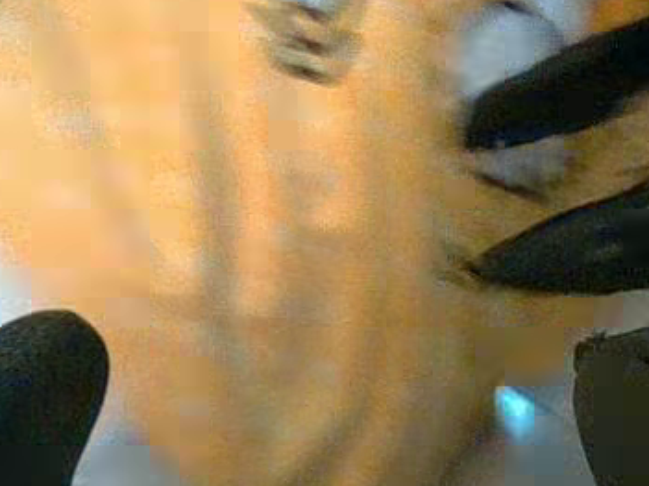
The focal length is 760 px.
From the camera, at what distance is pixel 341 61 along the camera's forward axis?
314mm

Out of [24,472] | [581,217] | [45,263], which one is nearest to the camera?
[24,472]

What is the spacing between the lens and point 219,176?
0.283 m

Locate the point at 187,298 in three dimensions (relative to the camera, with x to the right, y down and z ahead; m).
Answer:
(-0.049, 0.021, 0.269)

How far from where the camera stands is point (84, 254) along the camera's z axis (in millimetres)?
261

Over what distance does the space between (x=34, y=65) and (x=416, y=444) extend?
10.18 inches

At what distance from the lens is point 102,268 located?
26.0 centimetres

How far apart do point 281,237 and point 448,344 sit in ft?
0.403

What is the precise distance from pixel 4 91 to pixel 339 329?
6.34 inches

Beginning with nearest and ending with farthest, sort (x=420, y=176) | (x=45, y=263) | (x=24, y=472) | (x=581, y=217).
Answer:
(x=24, y=472)
(x=581, y=217)
(x=45, y=263)
(x=420, y=176)

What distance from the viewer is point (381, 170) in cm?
32.0

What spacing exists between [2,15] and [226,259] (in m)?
0.125

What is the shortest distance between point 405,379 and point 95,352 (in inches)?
10.78

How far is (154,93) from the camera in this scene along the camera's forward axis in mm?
284

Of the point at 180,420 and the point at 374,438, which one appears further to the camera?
the point at 374,438

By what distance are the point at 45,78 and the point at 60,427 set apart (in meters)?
0.223

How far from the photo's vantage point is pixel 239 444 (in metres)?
0.292

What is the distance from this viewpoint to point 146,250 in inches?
10.47

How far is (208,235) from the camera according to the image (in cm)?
27.6

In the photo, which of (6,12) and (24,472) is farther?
(6,12)

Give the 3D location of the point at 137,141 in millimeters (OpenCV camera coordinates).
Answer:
(-69, -37, 277)

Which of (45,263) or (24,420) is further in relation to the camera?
(45,263)

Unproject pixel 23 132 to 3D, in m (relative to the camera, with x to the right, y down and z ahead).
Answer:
(-0.109, -0.040, 0.270)
